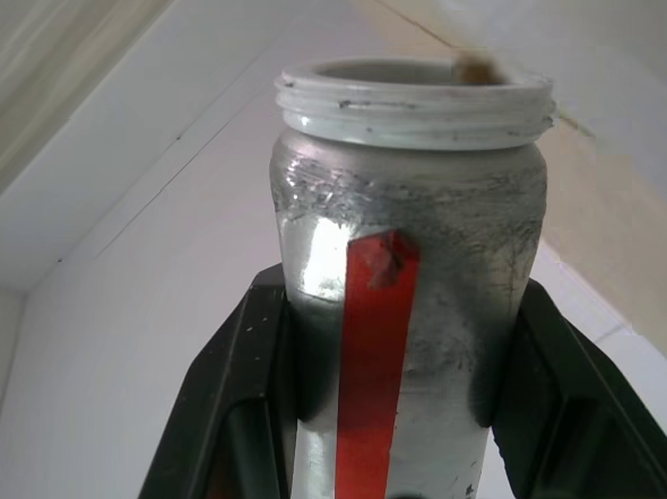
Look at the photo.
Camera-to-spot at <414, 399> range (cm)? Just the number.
7.0

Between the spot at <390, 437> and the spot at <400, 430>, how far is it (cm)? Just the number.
0.2

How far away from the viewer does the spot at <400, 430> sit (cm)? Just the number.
7.4

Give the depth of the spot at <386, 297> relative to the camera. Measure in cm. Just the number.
6.2

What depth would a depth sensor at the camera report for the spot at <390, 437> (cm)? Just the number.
7.5

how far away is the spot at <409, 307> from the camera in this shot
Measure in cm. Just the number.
6.2

